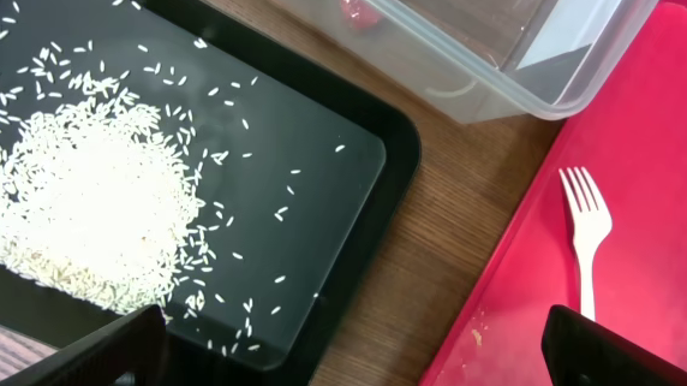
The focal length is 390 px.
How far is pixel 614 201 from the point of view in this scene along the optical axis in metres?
0.27

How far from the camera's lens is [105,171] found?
23.1 cm

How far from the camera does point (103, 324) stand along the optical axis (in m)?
0.23

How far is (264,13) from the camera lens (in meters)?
0.24

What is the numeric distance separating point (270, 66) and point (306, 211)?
9.0cm

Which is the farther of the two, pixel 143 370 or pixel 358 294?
pixel 358 294

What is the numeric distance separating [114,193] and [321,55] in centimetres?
14.8

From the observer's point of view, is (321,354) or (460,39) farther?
(460,39)

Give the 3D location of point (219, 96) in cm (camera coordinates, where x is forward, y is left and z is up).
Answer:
(23.7, 7.5, 5.8)

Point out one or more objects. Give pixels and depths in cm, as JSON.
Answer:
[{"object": "shallow tray", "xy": [298, 161], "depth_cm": 24.4}]

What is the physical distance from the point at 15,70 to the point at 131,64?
6.2cm

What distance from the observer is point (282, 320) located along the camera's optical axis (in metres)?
0.25

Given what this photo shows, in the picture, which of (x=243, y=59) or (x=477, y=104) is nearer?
(x=477, y=104)

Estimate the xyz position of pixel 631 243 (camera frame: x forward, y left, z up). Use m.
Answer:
(0.274, -0.210, -0.037)

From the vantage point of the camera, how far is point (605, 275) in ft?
0.89

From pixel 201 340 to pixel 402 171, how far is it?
0.16 meters

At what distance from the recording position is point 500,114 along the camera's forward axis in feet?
0.67

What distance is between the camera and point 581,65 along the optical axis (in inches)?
6.70
